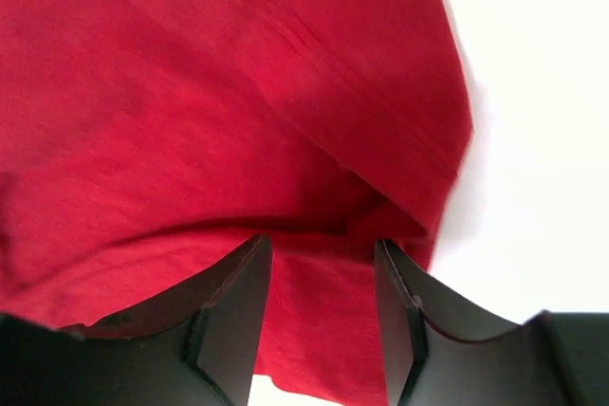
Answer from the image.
The lateral move that lines the hand up with the red cloth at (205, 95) is 1.7 in left.
Along the tool axis, the red cloth sits beyond the tool tip by 1.7 in.
